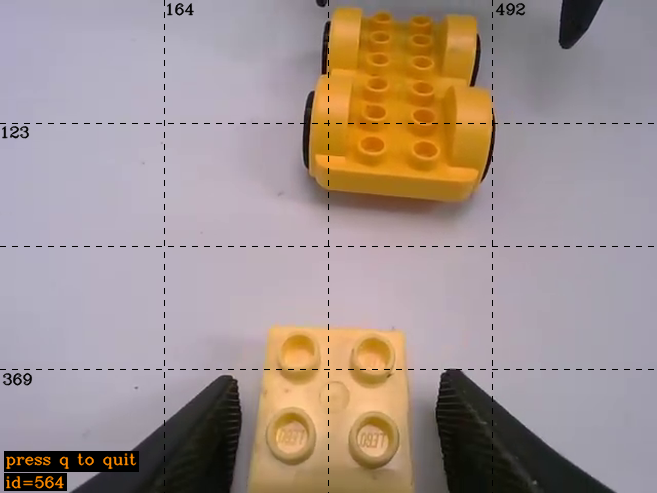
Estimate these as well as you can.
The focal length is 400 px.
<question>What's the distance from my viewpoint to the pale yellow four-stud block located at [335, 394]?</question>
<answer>About 8.3 centimeters</answer>
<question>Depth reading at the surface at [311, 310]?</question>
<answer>About 11.7 centimeters</answer>
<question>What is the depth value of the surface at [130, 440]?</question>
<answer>About 9.7 centimeters</answer>
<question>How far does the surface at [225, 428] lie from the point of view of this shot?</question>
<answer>About 8.3 centimeters</answer>
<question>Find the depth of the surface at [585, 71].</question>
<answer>About 18.9 centimeters</answer>
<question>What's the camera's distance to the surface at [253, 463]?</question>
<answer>About 7.8 centimeters</answer>
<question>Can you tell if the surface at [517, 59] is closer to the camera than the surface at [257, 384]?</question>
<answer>No</answer>
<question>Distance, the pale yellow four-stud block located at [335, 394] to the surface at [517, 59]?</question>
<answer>About 18.8 centimeters</answer>
